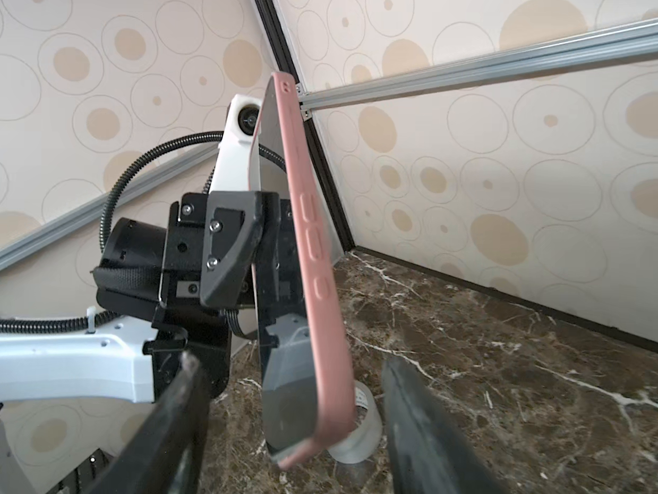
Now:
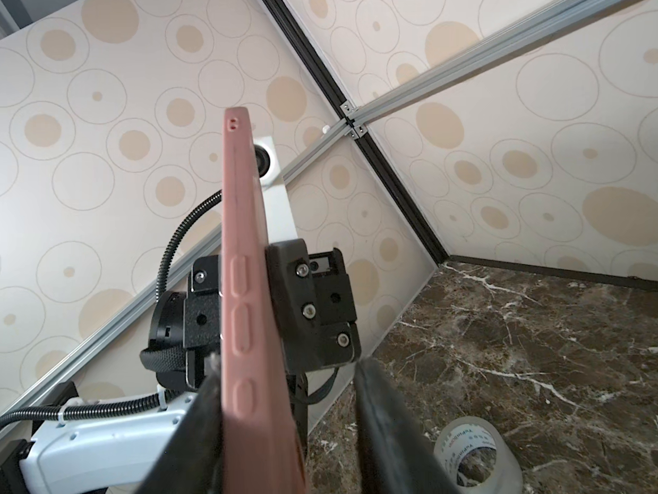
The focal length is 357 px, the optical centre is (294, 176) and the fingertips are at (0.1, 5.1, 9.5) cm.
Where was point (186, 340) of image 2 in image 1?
[165, 262]
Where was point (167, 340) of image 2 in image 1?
[122, 262]
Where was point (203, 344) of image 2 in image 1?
[180, 269]
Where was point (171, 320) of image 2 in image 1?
[128, 245]
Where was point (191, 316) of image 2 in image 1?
[173, 242]
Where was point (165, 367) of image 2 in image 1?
[126, 285]
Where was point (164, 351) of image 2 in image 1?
[126, 270]
